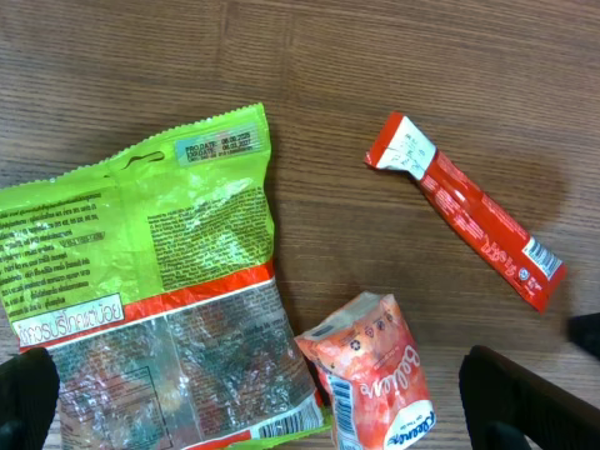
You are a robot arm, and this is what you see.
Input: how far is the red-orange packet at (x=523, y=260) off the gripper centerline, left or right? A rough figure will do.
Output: Right 0.16 meters.
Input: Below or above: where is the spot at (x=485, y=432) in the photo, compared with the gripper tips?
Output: Below.
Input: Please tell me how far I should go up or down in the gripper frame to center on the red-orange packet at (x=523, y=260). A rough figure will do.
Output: Down 0.05 meters.
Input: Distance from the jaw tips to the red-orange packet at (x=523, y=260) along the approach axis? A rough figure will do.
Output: About 0.14 meters.
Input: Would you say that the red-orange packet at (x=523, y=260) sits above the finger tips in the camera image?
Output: Yes.
